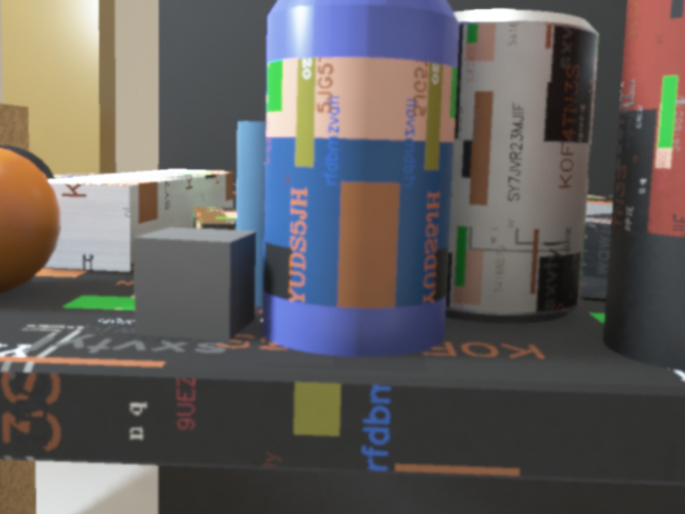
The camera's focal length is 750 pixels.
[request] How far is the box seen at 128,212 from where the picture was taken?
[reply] 34.7 cm.
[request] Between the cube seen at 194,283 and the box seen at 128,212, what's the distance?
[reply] 12.2 cm.
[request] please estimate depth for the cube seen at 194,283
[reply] 24.1 cm.
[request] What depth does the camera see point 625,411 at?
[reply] 20.9 cm.
